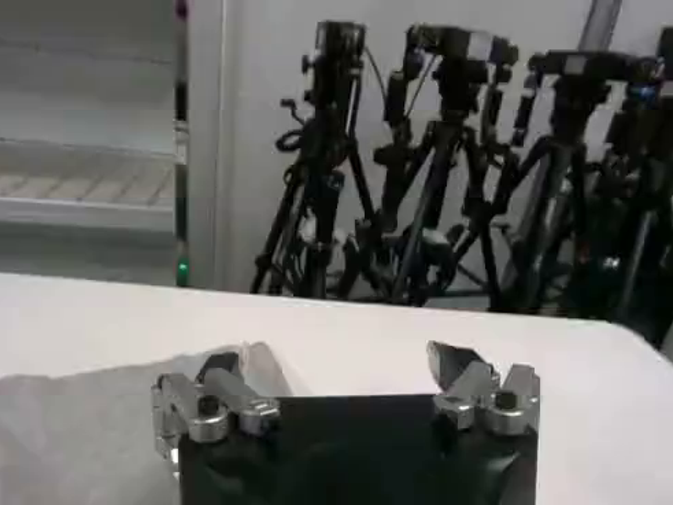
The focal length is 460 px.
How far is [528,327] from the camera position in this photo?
1.424 feet

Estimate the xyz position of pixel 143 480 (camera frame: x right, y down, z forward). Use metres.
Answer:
(-0.101, 0.119, 0.231)

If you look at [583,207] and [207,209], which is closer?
[583,207]

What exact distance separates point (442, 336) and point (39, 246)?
1.062 m

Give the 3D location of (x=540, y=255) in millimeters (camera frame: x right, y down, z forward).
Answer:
(438, 8, 976)

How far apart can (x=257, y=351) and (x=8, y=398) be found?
156 mm

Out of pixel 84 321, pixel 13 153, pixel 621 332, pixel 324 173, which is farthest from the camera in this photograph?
pixel 13 153

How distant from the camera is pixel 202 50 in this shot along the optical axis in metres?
1.070

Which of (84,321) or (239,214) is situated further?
(239,214)

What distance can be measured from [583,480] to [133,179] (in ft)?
2.941

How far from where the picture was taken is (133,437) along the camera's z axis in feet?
0.843

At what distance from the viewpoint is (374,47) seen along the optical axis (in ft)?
4.139

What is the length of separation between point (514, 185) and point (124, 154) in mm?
935

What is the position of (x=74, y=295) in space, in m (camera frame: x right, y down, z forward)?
(-0.226, 0.037, 0.386)

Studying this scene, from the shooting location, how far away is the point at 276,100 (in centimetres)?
123.1

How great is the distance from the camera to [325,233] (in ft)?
2.729

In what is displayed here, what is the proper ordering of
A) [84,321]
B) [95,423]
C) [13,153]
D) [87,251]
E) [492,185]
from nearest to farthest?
[95,423] < [84,321] < [13,153] < [87,251] < [492,185]

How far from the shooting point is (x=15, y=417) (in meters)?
0.259

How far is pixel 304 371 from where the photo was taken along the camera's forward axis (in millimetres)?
332

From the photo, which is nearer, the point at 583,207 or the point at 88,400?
the point at 88,400

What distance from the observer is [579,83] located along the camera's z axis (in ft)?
3.075

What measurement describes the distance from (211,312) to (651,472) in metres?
0.336

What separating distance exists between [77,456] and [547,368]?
0.342 metres
